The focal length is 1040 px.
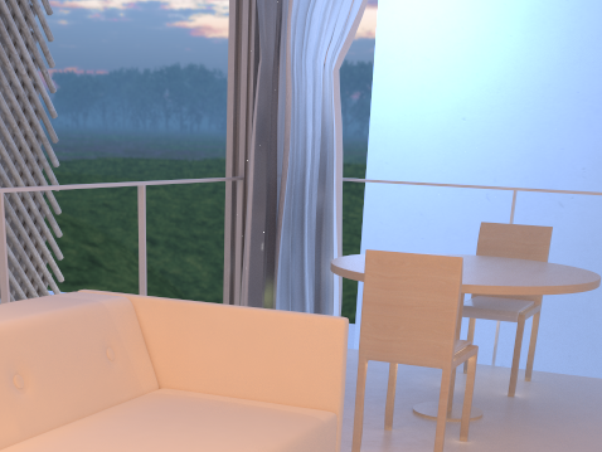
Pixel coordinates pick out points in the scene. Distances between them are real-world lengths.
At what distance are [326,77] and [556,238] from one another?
20.6 feet

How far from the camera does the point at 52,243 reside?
18.3 ft

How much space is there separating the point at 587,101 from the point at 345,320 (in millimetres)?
7707

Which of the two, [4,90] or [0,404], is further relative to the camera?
[4,90]

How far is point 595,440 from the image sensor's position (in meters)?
2.35

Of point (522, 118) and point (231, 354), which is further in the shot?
point (522, 118)

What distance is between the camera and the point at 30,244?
536 cm

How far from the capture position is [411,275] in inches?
82.4

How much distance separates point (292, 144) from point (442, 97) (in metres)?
6.38

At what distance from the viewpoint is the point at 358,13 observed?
314cm

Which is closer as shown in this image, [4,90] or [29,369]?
[29,369]

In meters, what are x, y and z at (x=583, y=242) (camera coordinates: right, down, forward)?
(2.30, 0.16, 9.02)

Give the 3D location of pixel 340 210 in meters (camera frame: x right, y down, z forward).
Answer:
(0.11, -0.03, 3.19)

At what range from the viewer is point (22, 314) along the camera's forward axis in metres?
1.56

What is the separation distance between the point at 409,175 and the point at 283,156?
642 cm

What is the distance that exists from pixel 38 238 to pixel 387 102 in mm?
4748

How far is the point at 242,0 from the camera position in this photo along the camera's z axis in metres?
3.27

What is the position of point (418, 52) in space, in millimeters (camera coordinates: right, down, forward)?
(949, -1301, 9498)

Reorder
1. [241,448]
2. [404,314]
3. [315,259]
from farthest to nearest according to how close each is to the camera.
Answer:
1. [315,259]
2. [404,314]
3. [241,448]

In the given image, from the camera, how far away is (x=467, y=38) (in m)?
9.35

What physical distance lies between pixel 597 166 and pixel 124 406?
25.7 feet

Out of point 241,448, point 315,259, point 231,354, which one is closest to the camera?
point 241,448

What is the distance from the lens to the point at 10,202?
543 centimetres
